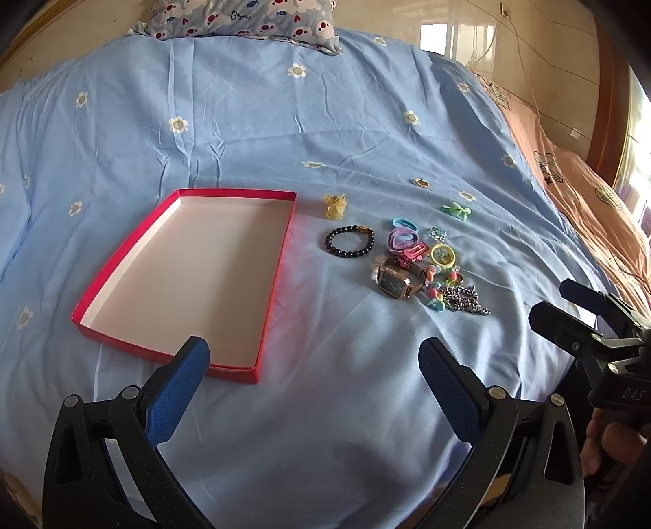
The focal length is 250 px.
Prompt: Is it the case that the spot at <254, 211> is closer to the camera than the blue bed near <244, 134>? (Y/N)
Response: Y

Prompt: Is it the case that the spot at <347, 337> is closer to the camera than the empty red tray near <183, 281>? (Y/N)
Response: Y

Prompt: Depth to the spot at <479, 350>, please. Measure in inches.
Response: about 7.2 inches

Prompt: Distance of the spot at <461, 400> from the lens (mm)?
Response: about 67 millimetres

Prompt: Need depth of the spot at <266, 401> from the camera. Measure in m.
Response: about 0.170 metres

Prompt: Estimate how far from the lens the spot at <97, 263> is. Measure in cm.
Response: about 27.5 centimetres

